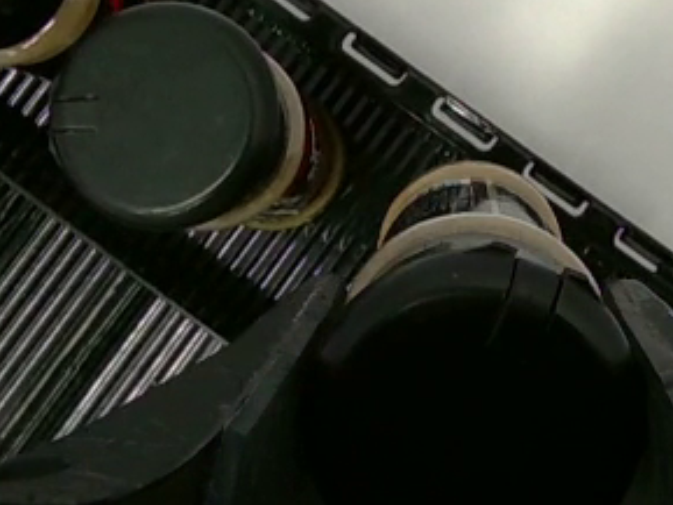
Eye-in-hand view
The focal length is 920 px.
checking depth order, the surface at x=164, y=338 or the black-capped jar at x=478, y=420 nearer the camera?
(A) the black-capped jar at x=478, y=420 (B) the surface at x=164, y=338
A
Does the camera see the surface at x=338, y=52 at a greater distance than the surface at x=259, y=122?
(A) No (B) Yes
B
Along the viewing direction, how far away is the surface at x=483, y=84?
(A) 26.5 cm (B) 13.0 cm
A
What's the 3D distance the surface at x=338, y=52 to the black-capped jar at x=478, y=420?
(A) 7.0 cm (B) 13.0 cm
B
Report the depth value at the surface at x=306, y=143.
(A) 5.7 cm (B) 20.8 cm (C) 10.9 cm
B
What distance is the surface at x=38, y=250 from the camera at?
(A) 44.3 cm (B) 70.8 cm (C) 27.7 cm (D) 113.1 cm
C
